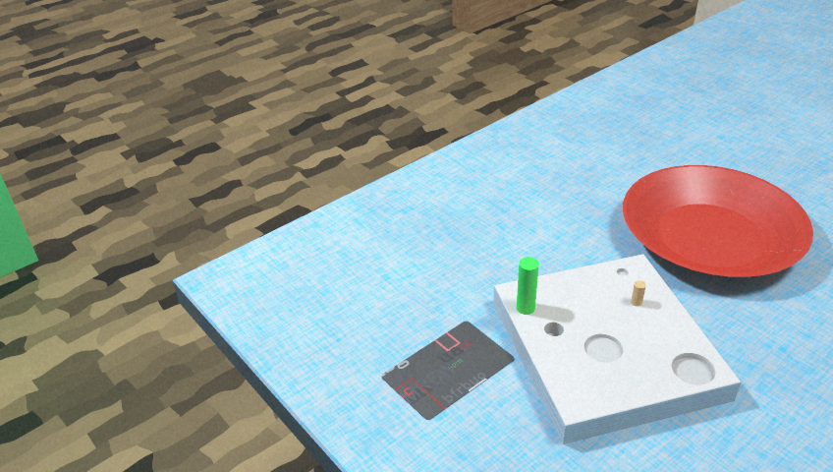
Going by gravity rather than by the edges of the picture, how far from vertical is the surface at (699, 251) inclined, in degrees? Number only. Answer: 90
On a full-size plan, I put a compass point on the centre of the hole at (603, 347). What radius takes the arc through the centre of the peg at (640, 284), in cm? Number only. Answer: 5.6
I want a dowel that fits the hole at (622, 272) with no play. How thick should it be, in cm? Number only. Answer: 0.9
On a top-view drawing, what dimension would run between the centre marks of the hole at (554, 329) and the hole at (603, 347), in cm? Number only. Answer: 3.8
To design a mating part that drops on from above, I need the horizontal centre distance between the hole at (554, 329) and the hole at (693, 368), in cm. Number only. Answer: 10.0
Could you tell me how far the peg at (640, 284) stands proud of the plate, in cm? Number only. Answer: 1.9
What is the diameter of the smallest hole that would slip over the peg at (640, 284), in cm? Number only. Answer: 0.9
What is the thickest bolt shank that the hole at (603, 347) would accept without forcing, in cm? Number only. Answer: 2.7
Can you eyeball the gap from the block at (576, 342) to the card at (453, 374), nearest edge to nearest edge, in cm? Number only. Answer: 0.5
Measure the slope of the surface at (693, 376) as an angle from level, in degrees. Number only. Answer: 0
